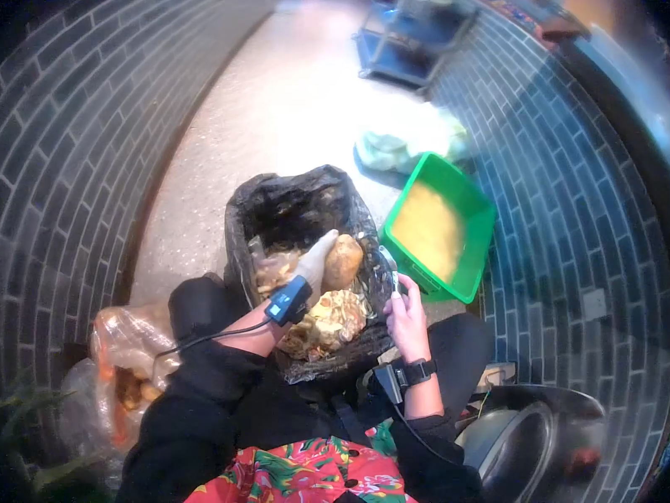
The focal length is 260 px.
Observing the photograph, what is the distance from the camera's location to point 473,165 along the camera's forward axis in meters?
1.064

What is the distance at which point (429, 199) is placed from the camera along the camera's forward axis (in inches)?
40.51

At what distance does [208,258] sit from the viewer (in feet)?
2.708

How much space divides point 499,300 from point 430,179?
576 millimetres

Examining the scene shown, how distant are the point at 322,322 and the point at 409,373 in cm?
41.9

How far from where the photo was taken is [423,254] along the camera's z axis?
3.069 ft

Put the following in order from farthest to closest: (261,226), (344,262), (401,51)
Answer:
(401,51) → (261,226) → (344,262)

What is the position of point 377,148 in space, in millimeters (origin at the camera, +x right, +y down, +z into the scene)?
(177, -426, 998)

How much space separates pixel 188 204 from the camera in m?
0.871

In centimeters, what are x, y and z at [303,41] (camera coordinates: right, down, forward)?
(-23.9, -159.4, 145.7)

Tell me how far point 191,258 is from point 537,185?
4.260 feet

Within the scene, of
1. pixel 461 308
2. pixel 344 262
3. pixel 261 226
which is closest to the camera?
pixel 344 262

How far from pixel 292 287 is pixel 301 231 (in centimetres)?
53.1

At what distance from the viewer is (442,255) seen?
949 mm

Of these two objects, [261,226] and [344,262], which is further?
[261,226]

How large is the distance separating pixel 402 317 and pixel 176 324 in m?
0.356

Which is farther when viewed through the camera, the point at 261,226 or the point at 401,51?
the point at 401,51

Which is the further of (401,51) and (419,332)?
(401,51)

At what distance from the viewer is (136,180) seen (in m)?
0.651

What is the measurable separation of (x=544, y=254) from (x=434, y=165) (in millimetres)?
553

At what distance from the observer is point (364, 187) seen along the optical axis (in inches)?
46.13

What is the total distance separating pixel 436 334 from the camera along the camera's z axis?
1.536 feet

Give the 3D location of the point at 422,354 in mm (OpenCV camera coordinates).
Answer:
(129, 152, 345)
